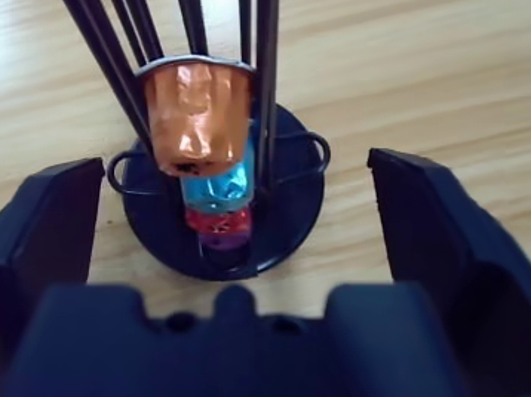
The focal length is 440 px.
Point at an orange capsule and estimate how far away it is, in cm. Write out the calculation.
Position in the image: (196, 94)
Endpoints: (149, 115), (248, 115)
Apparent size = 248 - 149 = 99 px
True size ≈ 2.5 cm
Distance = focal length × true size / apparent size = 440 × 2.5 / 99 = 11.1 cm
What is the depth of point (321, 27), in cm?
28.5
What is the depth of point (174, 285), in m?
0.23
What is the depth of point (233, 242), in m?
0.20
